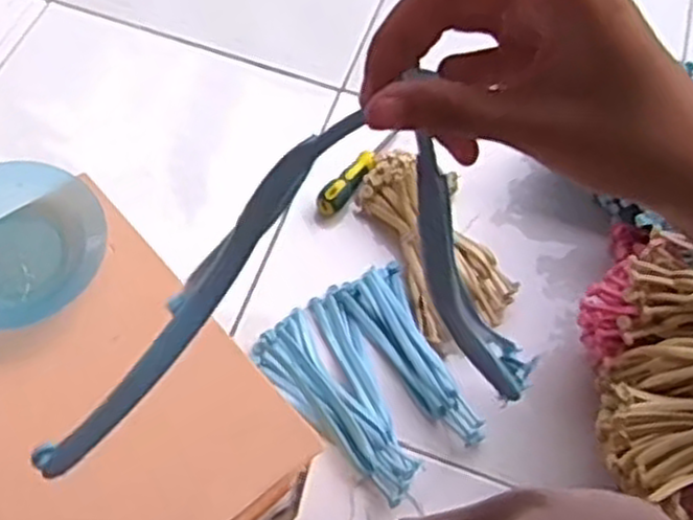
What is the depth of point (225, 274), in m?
0.298
